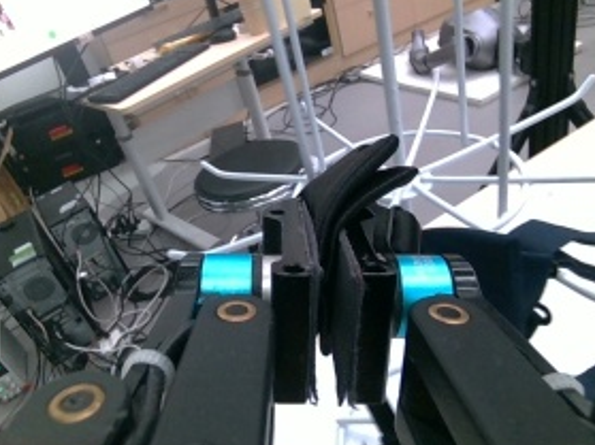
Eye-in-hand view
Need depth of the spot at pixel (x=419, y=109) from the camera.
219.4 centimetres
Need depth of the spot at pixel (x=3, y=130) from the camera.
226.4 centimetres
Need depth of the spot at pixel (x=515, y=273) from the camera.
14.9 centimetres
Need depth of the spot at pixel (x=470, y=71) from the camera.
231.0 centimetres
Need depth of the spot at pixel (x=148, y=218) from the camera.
186.8 centimetres
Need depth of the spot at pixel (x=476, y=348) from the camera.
6.6 centimetres
